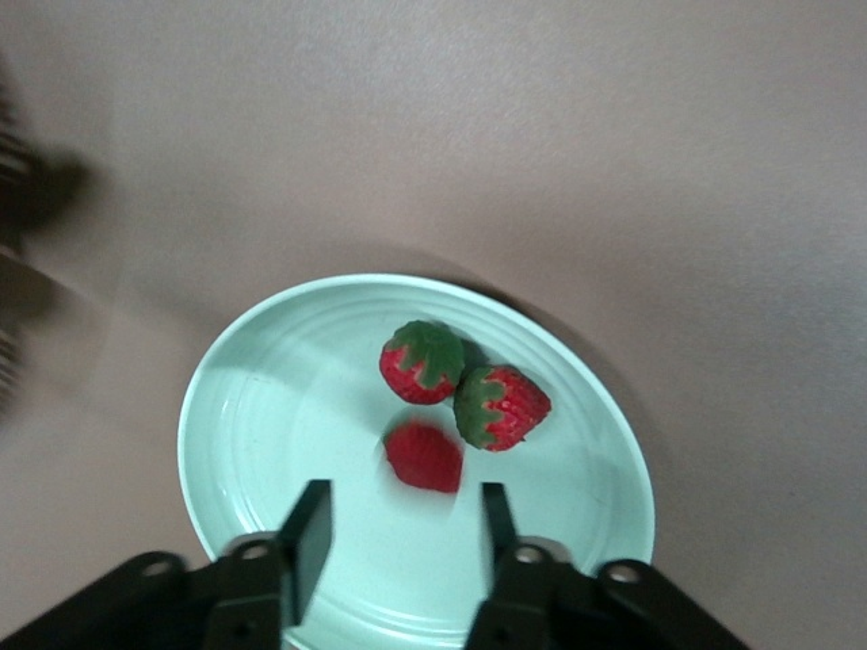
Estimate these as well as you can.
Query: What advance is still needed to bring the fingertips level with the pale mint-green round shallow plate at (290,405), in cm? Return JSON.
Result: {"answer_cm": 7.3}
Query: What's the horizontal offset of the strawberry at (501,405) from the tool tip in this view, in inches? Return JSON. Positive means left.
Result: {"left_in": -1.3}
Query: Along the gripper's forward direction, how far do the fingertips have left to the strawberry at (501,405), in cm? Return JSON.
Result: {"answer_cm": 2.3}
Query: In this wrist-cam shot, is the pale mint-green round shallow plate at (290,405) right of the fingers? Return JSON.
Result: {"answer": false}
